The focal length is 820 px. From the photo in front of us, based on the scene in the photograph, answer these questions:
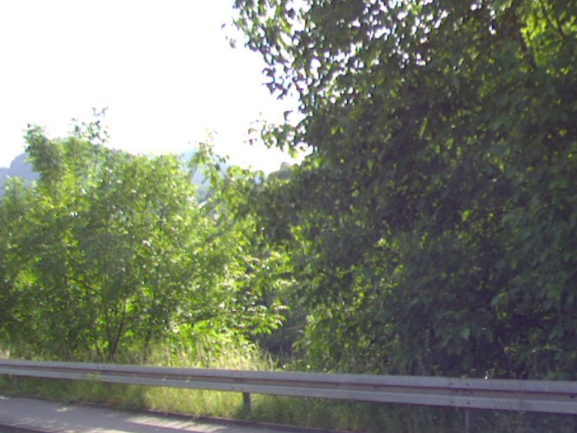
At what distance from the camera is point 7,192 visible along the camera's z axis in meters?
20.8

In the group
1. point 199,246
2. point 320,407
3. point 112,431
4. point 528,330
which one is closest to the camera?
point 528,330

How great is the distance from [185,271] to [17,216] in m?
3.43

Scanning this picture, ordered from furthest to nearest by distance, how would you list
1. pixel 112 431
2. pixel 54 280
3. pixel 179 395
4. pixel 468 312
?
pixel 54 280 → pixel 179 395 → pixel 112 431 → pixel 468 312

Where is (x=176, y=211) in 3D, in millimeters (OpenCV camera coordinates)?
(-2514, -75, 19787)

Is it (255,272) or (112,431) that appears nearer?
(112,431)

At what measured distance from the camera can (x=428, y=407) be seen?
9.10 meters

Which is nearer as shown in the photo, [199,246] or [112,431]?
[112,431]

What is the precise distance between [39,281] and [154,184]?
208 inches

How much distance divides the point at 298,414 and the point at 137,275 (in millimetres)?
7256

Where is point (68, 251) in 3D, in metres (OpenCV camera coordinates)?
(-4.75, 0.78, 18.87)

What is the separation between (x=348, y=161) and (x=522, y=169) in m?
2.34

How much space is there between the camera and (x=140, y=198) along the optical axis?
1683 centimetres

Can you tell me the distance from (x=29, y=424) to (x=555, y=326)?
28.1 ft

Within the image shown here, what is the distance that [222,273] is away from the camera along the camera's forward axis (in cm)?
1640

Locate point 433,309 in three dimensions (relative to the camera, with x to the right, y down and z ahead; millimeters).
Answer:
(1720, 1057, 9546)

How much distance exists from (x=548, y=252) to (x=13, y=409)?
11.1 metres

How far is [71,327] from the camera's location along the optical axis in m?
16.9

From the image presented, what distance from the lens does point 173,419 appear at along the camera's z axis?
12371 mm

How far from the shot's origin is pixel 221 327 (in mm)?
18037

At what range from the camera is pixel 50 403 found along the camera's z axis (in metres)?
15.6

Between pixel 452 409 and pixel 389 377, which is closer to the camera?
pixel 452 409

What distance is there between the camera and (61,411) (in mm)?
14701
